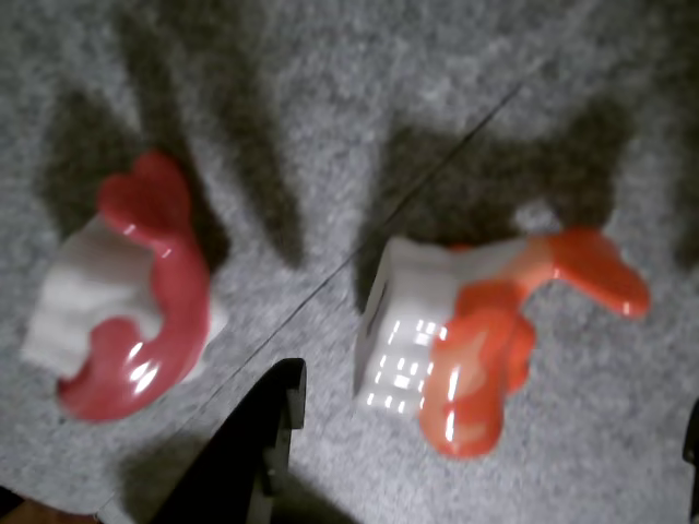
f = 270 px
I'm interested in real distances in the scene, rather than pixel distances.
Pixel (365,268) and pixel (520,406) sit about 154 millimetres from each other.
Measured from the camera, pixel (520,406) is 192 millimetres away.
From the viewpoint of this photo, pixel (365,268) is 163 millimetres away.
